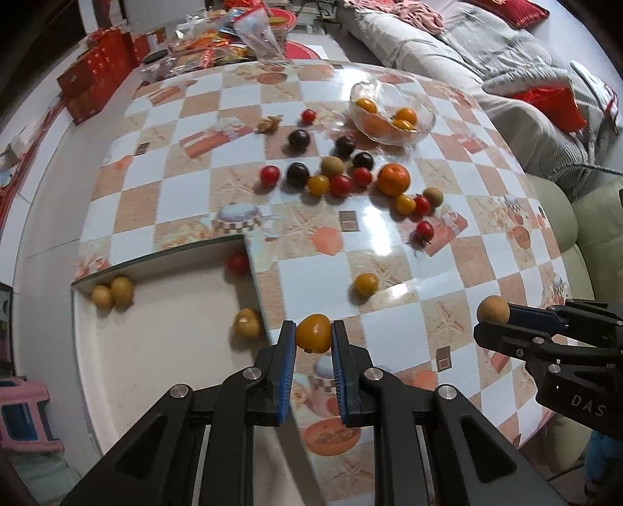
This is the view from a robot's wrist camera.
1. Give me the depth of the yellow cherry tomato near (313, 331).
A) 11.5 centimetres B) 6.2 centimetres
A) 11.5 centimetres
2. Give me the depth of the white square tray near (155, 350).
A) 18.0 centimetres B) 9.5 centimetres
A) 18.0 centimetres
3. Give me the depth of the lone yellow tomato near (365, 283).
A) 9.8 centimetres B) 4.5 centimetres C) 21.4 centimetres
C) 21.4 centimetres
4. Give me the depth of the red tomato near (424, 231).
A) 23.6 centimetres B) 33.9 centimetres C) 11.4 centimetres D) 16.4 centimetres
A) 23.6 centimetres
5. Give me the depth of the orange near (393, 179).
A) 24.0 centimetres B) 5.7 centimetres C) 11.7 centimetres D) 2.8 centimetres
A) 24.0 centimetres
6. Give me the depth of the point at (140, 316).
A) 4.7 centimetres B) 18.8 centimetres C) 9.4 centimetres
B) 18.8 centimetres
